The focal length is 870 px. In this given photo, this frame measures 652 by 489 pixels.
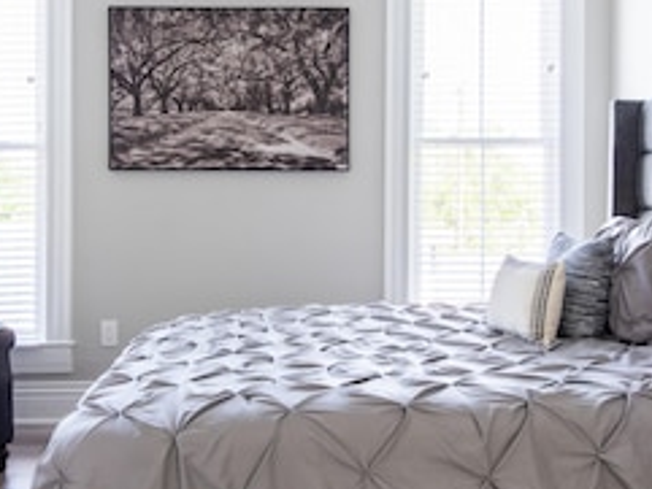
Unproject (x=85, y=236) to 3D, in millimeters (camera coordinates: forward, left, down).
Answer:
(4403, 1249, -46)

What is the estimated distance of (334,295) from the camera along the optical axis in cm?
452

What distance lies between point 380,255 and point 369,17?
1227 millimetres

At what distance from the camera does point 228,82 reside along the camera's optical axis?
4377 mm

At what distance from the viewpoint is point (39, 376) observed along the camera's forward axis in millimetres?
4409

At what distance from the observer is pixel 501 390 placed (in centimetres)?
207

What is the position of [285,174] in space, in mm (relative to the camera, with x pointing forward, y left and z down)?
(4455, 217, -369)

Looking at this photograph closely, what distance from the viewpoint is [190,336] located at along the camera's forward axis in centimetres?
288

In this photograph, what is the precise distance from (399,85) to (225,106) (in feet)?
2.94

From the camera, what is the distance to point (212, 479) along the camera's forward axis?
1821 mm

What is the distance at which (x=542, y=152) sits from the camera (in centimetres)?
459

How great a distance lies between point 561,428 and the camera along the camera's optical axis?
197cm

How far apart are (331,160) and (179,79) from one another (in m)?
0.88

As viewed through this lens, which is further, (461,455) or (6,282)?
(6,282)

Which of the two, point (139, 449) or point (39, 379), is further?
point (39, 379)

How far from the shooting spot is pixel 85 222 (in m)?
4.40

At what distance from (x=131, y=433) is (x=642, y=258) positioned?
1.78m

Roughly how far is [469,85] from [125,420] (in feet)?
10.3

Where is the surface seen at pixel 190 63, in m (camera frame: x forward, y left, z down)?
(4.36, 0.70, -0.93)

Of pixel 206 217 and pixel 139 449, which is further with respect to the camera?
pixel 206 217

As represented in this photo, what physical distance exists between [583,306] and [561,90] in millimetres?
1990
